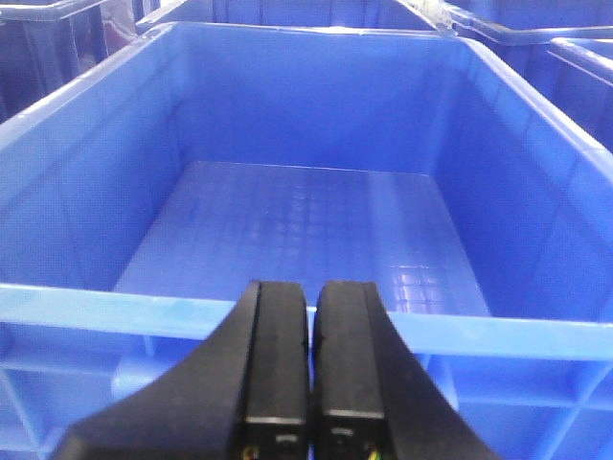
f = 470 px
I'd like to know which is nearer the camera: pixel [350, 143] or pixel [65, 334]. Reply in plain English. -> Pixel [65, 334], it seems.
I'd like to know which is nearer the camera: pixel [506, 126] or pixel [204, 48]. Reply in plain English. -> Pixel [506, 126], it seems.
I'd like to know which is nearer the camera: pixel [531, 407] or pixel [530, 125]. Reply in plain English. -> Pixel [531, 407], it seems.
